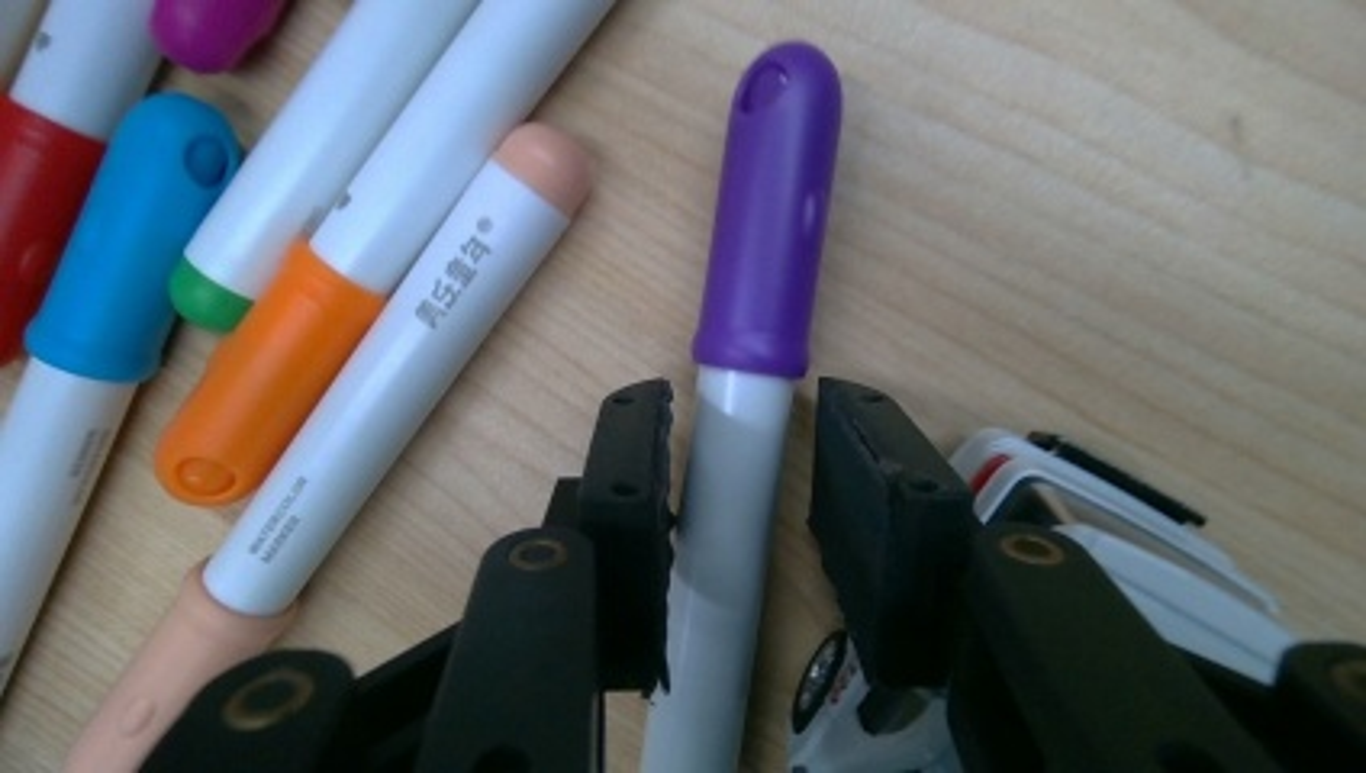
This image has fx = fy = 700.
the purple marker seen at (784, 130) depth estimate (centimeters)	10
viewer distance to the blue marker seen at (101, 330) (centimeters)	11
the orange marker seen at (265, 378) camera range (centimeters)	11
